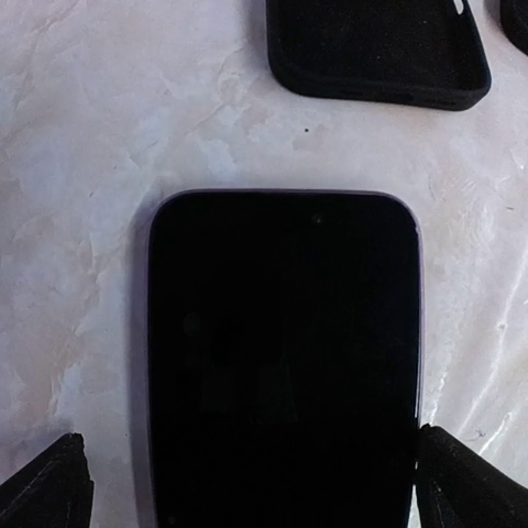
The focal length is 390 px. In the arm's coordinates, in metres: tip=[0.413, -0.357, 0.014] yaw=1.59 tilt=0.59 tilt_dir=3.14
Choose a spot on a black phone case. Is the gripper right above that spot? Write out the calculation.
Black phone case: at (415, 52)
Going straight down, the gripper lands at: (251, 457)
Error right in the image ≈ 0.058 m
Error up in the image ≈ 0.124 m
Image right, in the arm's axes = (cos(yaw), sin(yaw)) = (cos(1.59), sin(1.59)) = (-0.019, 1.000)
Image up, in the arm's axes = (-sin(yaw), cos(yaw)) = (-1.000, -0.019)
Move = error right × image right + error up × image up = 0.058 × (-0.019, 1.000) + 0.124 × (-1.000, -0.019) = (-0.125, 0.056) m
New position = tip + move = (0.413, -0.357) + (-0.125, 0.056) = (0.288, -0.301) m
Distance to move = √((-0.125)² + 0.056²) = 0.137 m
Lined up (within 0.02 m)? 0.137 ≥ 0.02, so no
